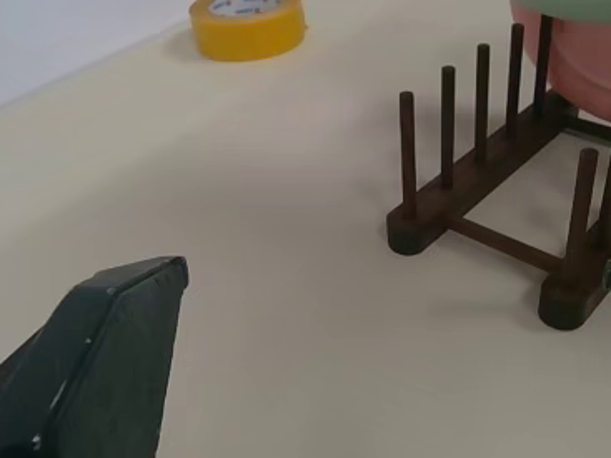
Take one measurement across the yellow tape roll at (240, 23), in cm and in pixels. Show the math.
Real size ≈ 10.2 cm
Edges: (192, 28), (303, 17)
Size in the image = √((303 - 192)² + (28 - 17)²) = 112 px
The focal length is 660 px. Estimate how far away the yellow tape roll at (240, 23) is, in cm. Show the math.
Depth = focal length × real size / size in the image = 660 × 10.2 / 112 = 60.1 cm
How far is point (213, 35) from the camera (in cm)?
59.6
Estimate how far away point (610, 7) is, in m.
0.310
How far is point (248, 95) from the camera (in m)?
0.539
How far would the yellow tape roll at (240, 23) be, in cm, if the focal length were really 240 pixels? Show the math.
Depth = focal length × real size / size in the image = 240 × 10.2 / 112 = 21.9 cm
